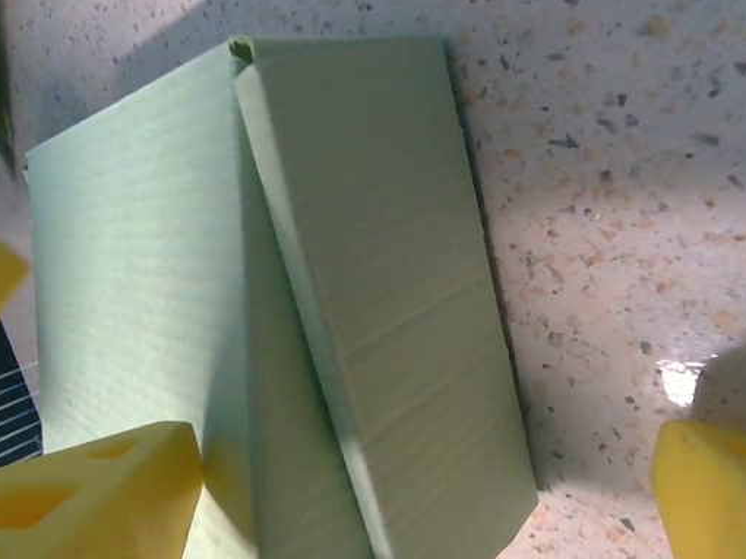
Question: Looking at the wrist camera feed, what's the up/down separation between the box at x=378, y=305 and the gripper's pointing line? Reply in plain English.
Answer: Nudge it 2.1 cm up.

Question: How far do I need to slide sideways to line up with the box at x=378, y=305? Reply in plain English.
Answer: 0.8 cm to the left to line up with the box at x=378, y=305.

Question: How far ahead of the fingertips is the box at x=378, y=305, measured along the gripper's pointing direction? Reply in plain English.
Answer: About 1.0 cm, forward only.

